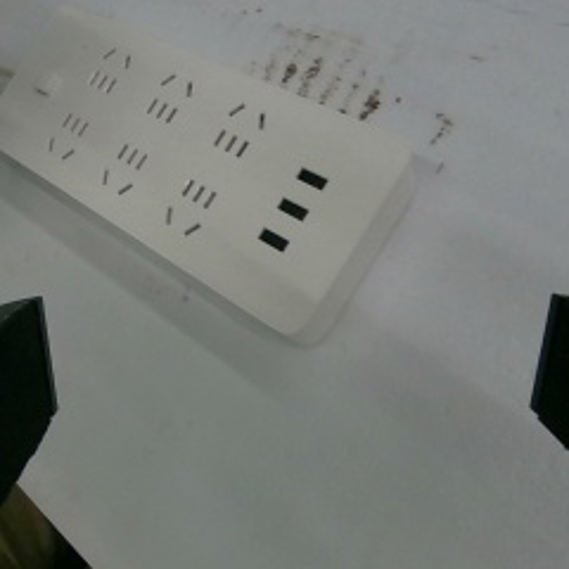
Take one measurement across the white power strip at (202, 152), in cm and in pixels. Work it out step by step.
Physical span ≈ 8.5 cm
Edges: (144, 244), (250, 78)
Apparent span = √((250 - 144)² + (244 - 78)²) = 197 px
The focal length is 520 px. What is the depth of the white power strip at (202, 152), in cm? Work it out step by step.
Depth = focal length × physical span / apparent span = 520 × 8.5 / 197 = 22.4 cm
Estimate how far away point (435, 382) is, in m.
0.192
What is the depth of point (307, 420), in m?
0.206
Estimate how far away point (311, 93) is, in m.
0.243
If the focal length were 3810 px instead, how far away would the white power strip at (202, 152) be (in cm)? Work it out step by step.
Depth = focal length × physical span / apparent span = 3810 × 8.5 / 197 = 164.4 cm
